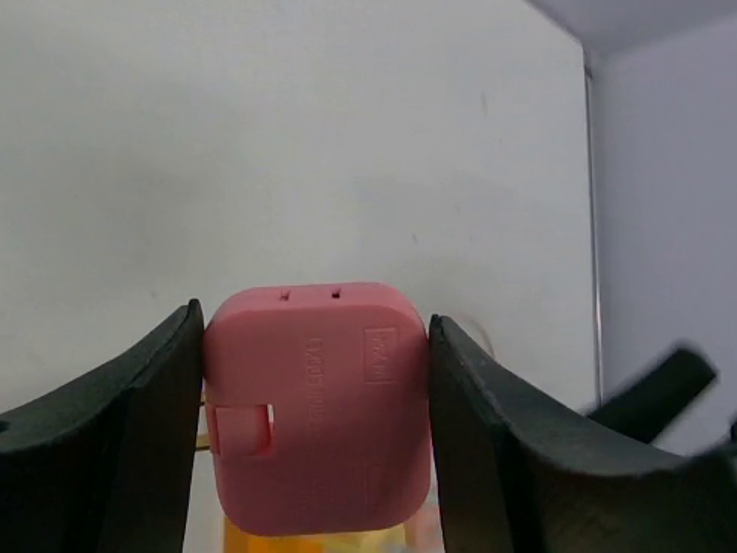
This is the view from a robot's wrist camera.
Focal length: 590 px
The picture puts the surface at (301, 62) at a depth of 47cm.
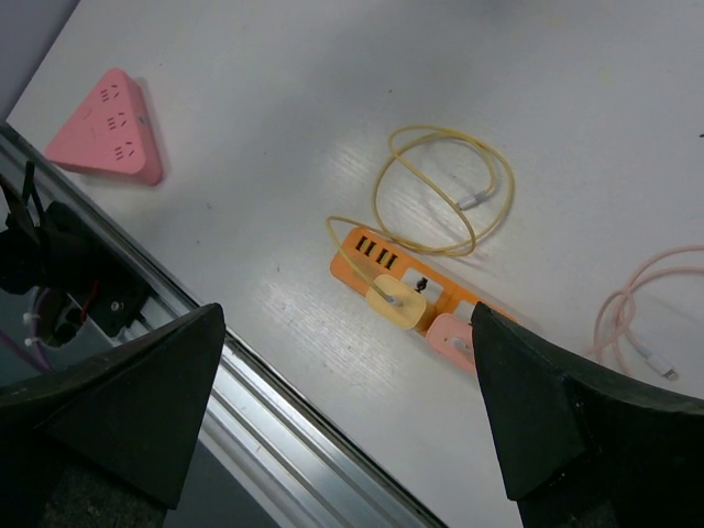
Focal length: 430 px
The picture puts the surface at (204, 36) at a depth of 51cm.
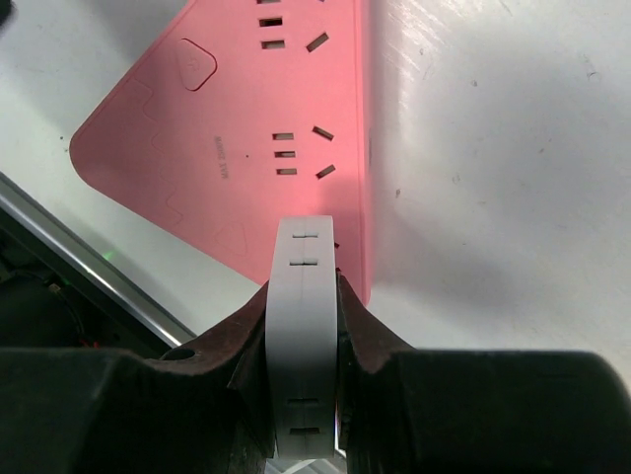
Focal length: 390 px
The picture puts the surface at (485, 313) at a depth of 18cm.
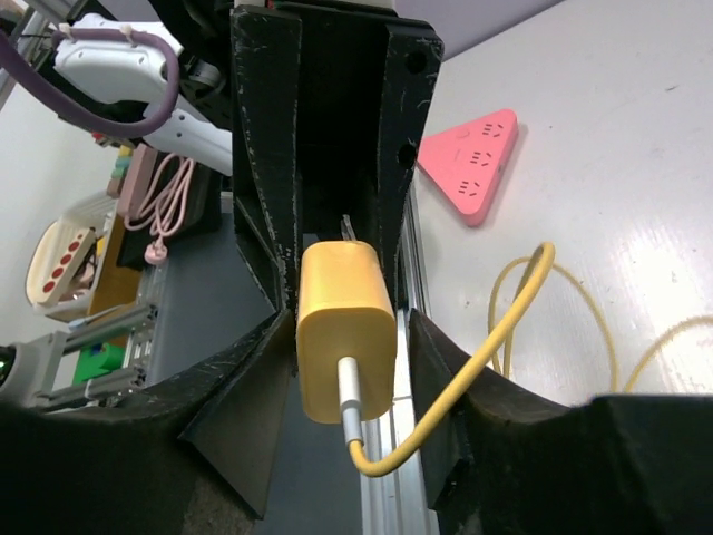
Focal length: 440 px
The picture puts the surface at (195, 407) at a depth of 7cm.
